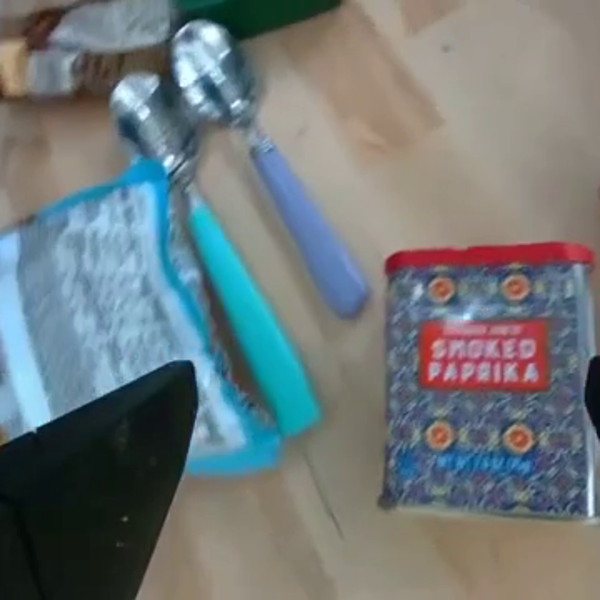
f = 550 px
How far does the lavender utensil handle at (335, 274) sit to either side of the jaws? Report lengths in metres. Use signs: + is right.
-0.018
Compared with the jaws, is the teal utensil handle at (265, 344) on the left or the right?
left
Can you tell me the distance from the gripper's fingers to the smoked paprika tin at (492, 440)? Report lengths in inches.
2.4
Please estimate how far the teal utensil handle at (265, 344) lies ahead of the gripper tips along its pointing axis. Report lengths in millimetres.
101
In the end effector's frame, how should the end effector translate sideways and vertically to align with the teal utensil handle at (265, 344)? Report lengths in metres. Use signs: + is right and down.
(-0.046, 0.039)
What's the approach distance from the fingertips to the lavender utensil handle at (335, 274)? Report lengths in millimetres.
119
